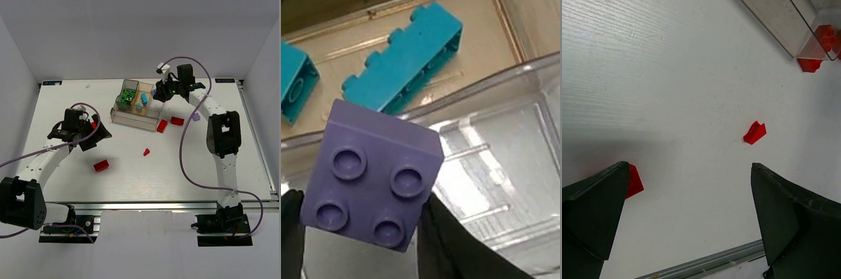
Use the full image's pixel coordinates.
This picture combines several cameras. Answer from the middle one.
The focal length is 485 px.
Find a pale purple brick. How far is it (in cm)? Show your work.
Position in the image: (371, 172)
Edges: (354, 238), (393, 116)
Size in the image = √((393 − 354)² + (238 − 116)²) = 128 px
Actual size ≈ 3.6 cm
Depth = focal length × actual size / size in the image = 485 × 3.6 / 128 = 13.6 cm
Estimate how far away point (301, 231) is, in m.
0.135
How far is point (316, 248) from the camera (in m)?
0.247
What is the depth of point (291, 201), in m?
0.134
